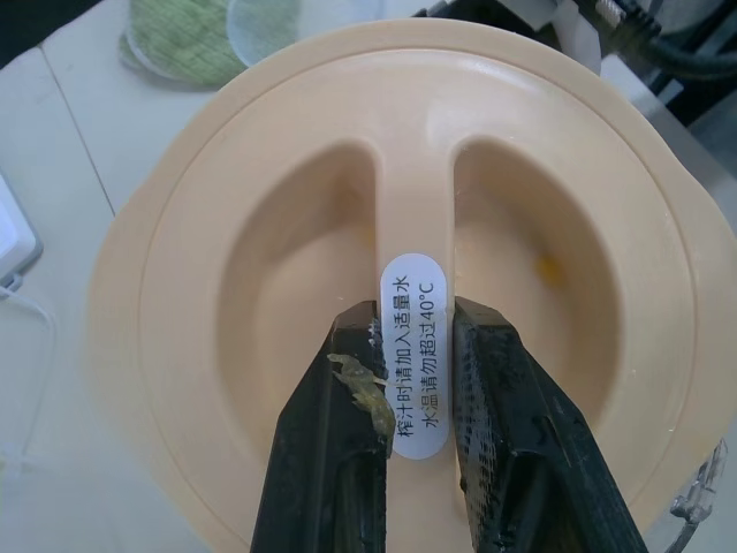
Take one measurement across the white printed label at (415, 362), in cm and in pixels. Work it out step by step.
Physical span ≈ 4.4 cm
Edges: (412, 253), (419, 458)
Span in pixels = √((419 − 412)² + (458 − 253)²) = 205 px
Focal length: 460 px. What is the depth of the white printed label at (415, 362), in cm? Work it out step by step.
Depth = focal length × physical span / span in pixels = 460 × 4.4 / 205 = 9.9 cm
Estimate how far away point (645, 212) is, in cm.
10.6
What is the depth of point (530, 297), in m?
0.120
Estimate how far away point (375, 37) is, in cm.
11.1
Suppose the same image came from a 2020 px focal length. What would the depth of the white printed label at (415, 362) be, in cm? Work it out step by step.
Depth = focal length × physical span / span in pixels = 2020 × 4.4 / 205 = 43.4 cm
